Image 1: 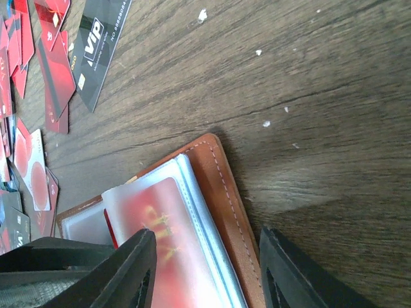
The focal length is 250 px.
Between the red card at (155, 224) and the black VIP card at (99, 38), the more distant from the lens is the black VIP card.
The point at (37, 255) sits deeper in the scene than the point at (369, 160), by 69 millimetres.
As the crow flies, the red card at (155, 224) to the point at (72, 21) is 178 millimetres.
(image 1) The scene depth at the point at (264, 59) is 94 millimetres.
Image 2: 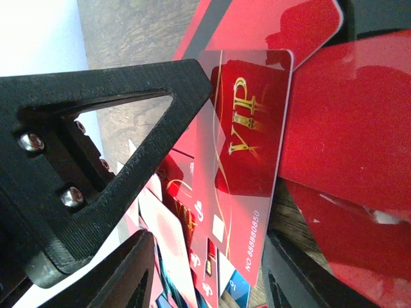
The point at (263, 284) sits 107 millimetres from the camera.
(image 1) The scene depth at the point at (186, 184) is 107 millimetres.
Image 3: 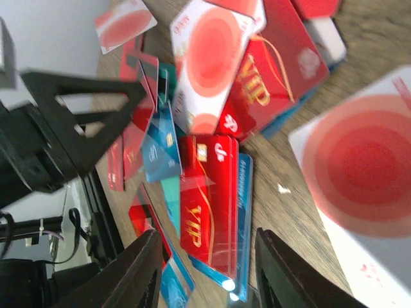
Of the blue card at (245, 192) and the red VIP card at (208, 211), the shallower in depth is the blue card.
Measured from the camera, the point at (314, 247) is 113 millimetres away.
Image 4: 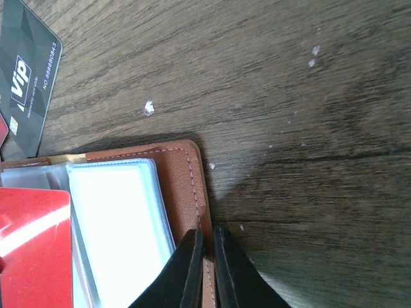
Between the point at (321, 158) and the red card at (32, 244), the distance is 138 millimetres.
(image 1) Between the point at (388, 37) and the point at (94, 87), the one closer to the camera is the point at (388, 37).
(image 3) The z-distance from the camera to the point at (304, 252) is 117 millimetres.
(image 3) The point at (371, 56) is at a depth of 95 millimetres.
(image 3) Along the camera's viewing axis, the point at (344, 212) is 103 millimetres out.
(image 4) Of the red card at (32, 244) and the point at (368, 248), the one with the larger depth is the red card at (32, 244).
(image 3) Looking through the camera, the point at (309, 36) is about 109 millimetres away.
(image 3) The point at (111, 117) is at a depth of 181 millimetres.
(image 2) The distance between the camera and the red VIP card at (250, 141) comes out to 90 millimetres.
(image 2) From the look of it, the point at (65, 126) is 104 millimetres from the camera.
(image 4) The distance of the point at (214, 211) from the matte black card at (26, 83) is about 133 millimetres.
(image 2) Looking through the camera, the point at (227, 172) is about 106 millimetres away.
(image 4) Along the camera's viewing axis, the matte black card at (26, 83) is 143 millimetres out.
